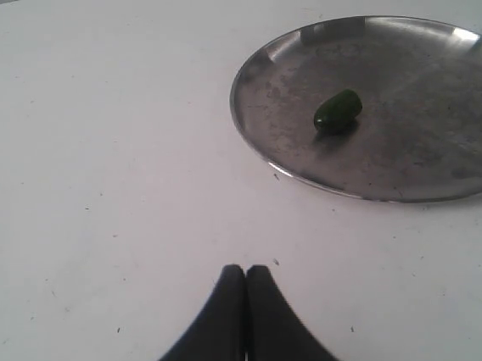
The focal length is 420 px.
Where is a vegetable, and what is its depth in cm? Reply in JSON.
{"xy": [334, 114], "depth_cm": 31.9}
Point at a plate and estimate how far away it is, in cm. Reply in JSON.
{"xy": [430, 137], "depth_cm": 31.6}
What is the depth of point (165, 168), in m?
0.318
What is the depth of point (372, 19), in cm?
43.8
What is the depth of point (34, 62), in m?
0.467
